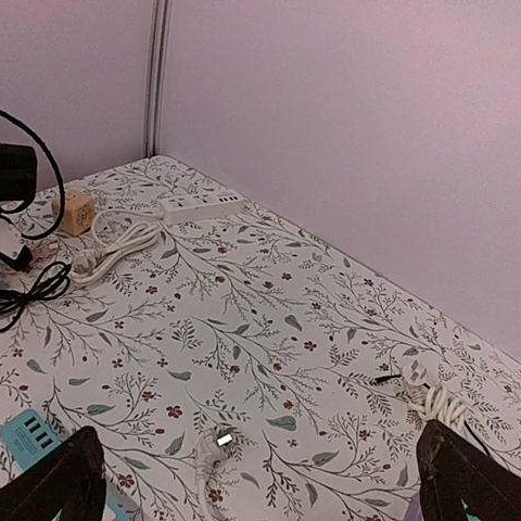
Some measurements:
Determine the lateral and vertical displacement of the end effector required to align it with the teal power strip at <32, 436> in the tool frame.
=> left 0.215 meters, down 0.188 meters
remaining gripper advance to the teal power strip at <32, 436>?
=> 0.123 meters
